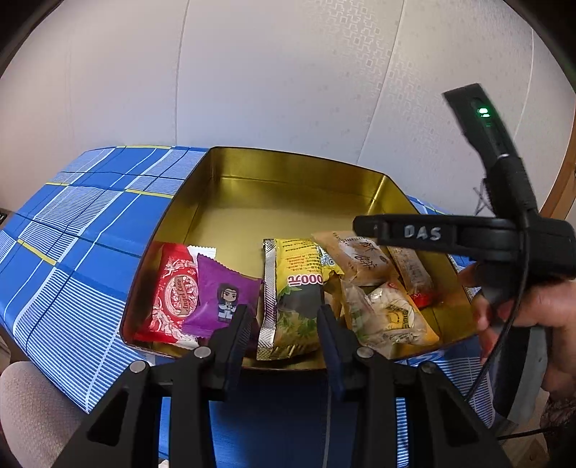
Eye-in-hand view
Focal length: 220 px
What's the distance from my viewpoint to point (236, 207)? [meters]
0.267
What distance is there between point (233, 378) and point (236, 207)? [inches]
8.8
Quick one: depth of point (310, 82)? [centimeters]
31.2
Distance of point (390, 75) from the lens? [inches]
10.8
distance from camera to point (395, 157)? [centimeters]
39.1
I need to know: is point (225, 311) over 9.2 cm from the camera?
yes
